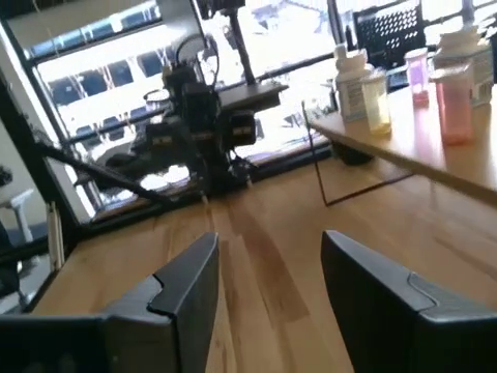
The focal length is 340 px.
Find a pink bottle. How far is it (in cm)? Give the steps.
Pixel: (451, 78)
Opposite edges: (450, 67), (464, 142)
Span in pixels = √((464 - 450)² + (142 - 67)²) = 76 px
Actual span ≈ 6.4 cm
Depth = focal length × actual span / span in pixels = 340 × 6.4 / 76 = 28.6 cm
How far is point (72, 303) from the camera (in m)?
0.528
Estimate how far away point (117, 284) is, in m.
0.543
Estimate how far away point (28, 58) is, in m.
2.958
